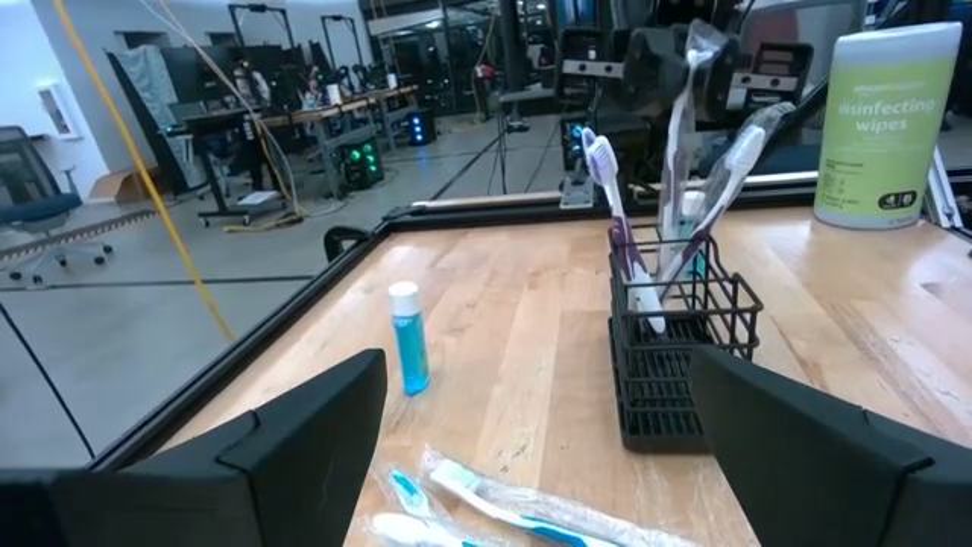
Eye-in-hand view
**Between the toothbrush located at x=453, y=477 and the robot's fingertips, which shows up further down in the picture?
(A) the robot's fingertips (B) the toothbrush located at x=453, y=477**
(B) the toothbrush located at x=453, y=477

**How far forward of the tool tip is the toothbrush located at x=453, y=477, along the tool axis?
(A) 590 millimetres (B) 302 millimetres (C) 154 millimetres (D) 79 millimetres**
(C) 154 millimetres

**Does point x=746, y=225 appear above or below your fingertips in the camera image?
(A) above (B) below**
(A) above

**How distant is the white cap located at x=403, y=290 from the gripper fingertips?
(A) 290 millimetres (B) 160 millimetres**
(A) 290 millimetres

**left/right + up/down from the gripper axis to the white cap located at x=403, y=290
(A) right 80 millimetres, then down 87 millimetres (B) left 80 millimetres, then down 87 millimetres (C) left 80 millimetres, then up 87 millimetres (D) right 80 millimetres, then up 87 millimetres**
(B) left 80 millimetres, then down 87 millimetres

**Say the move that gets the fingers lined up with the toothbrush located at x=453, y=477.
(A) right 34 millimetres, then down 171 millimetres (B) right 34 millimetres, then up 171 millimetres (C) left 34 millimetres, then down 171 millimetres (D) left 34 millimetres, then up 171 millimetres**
(C) left 34 millimetres, then down 171 millimetres

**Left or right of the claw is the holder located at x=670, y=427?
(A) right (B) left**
(A) right

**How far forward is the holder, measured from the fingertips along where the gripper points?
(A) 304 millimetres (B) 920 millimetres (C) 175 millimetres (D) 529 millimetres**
(C) 175 millimetres

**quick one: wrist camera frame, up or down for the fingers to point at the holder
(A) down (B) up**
(A) down

